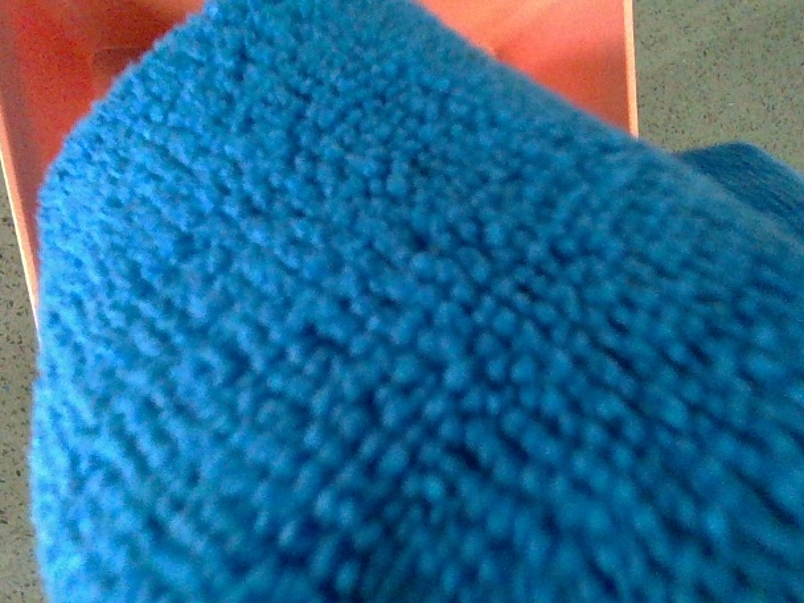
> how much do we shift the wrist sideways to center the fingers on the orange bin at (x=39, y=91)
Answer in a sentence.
The arm's lateral step to align the jaws with the orange bin at (x=39, y=91) is 13.6 cm to the left.
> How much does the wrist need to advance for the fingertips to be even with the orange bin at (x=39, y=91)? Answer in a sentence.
Measured along the approach axis, the fingertips are short of the orange bin at (x=39, y=91) by 13.5 cm.
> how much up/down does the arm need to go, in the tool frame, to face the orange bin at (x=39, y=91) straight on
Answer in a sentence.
In the eye-in-hand camera, the up/down gap between the gripper's aim and the orange bin at (x=39, y=91) is 4.7 cm up.
